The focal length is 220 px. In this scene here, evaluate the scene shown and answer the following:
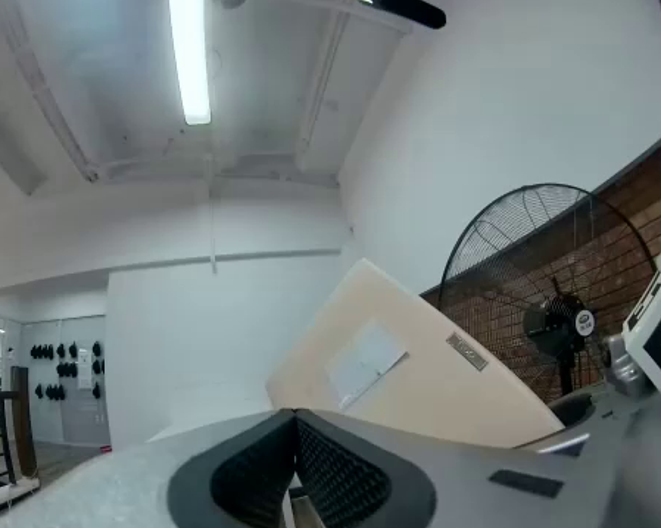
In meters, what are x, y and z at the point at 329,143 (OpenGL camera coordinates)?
(0.012, 1.351, -2.419)

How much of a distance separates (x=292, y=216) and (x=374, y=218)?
0.84 m

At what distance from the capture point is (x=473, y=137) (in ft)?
4.14

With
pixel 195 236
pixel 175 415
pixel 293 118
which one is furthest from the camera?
pixel 293 118

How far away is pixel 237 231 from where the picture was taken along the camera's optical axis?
2.08 m

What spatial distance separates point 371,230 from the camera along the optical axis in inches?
87.88

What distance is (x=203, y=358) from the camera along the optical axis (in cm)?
150.1

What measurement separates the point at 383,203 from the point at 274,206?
3.661ft

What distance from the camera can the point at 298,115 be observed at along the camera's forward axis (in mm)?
2209

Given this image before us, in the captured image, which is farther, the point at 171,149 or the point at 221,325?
the point at 171,149

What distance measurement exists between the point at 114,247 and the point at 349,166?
2657mm

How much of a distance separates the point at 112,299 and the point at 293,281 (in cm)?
173.6

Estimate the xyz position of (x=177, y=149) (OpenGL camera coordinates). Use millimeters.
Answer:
(-1654, 1379, -2084)

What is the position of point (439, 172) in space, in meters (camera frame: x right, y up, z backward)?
(0.772, 0.654, -1.526)

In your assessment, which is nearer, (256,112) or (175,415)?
(175,415)

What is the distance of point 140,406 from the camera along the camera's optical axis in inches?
44.51

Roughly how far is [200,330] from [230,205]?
4.360ft

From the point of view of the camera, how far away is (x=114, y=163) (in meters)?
1.69

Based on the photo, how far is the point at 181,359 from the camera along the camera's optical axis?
1.43 m

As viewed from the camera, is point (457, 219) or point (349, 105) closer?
point (457, 219)

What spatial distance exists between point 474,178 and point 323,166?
5.941 ft

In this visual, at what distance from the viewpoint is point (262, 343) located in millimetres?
1720

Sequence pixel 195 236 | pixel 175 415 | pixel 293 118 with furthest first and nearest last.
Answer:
1. pixel 293 118
2. pixel 195 236
3. pixel 175 415
